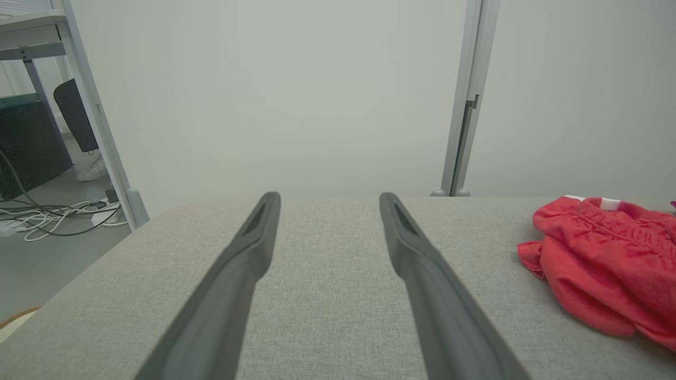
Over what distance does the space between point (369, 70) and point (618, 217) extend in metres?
0.54

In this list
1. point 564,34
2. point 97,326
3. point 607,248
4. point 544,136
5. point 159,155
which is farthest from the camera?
point 159,155

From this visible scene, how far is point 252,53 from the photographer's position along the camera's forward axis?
0.63 m

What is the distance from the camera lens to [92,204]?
3.874 ft

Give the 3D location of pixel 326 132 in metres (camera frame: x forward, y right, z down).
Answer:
(0.703, -0.031, -0.142)

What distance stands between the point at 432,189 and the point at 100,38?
0.98 metres

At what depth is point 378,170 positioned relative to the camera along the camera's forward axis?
0.74 metres

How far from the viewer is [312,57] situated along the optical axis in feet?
2.05

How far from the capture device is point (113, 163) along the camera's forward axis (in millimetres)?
804

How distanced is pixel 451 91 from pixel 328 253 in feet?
1.76

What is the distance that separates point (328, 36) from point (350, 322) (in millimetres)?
604

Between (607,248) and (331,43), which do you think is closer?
(607,248)

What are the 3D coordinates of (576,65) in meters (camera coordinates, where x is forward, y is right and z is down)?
(0.587, 0.570, -0.286)

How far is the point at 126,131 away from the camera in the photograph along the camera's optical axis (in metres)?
0.74

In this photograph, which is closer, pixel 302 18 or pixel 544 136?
pixel 302 18

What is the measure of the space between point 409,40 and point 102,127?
0.91 metres

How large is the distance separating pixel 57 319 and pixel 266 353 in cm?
23.7

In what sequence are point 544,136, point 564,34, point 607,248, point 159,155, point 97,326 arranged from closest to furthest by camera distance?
1. point 607,248
2. point 97,326
3. point 564,34
4. point 544,136
5. point 159,155

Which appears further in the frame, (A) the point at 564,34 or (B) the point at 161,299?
(A) the point at 564,34

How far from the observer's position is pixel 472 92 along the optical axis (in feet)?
2.10

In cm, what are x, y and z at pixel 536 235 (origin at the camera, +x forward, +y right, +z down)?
(33.4, 26.2, 6.7)

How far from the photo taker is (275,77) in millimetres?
652

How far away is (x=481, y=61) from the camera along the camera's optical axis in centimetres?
60.6
